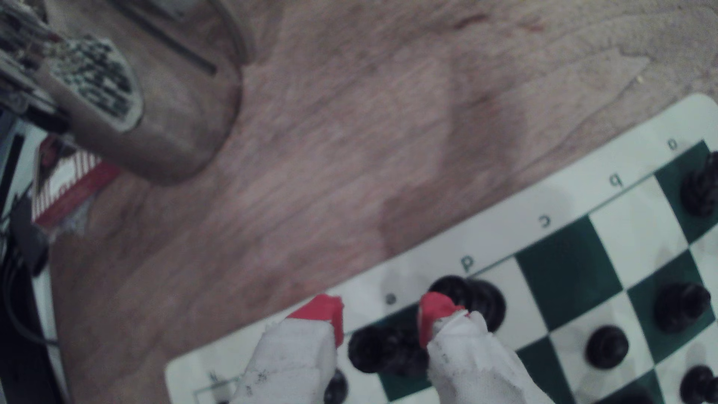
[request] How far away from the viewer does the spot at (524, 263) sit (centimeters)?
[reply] 18.5 cm
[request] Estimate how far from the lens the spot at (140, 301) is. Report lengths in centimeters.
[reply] 26.5 cm
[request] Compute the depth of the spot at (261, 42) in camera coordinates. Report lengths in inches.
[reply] 11.1 in
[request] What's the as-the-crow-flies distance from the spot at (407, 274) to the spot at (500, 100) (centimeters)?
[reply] 9.3 cm
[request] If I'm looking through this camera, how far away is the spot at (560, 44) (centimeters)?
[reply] 20.4 cm
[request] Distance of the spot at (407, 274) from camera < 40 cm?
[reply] yes
